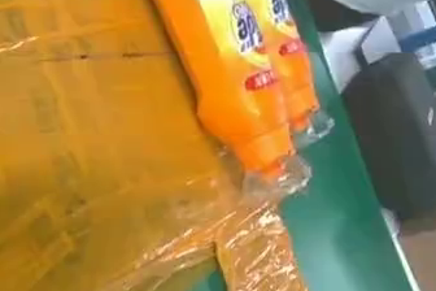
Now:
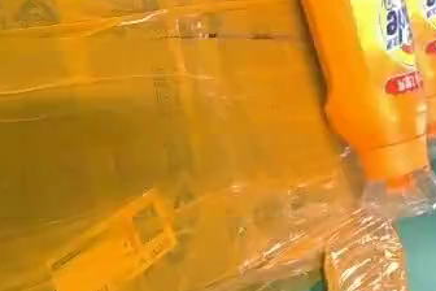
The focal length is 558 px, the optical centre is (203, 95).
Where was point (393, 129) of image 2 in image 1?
[258, 121]
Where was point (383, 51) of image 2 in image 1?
[238, 53]
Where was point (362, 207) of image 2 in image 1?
[245, 197]
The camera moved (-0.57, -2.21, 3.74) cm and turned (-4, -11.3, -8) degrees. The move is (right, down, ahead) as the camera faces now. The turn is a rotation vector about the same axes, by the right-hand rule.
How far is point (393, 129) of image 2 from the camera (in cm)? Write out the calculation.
In image 1: (258, 121)
Lens distortion: small
Without the rotation = (258, 121) rotated by (4, 11.3, 8) degrees = (371, 98)
Disparity in y = 98 - 129 = -31 px
Pixels from centre = 98 - 95 = 3 px
Depth = (focal length × move down - pixels from centre × move ahead) / disparity = (558 × (-2.21) - 3 × 3.74) / (-31) = (-1233.18 - 11.22) / (-31) = -1244.4 / (-31) = 40.1 cm
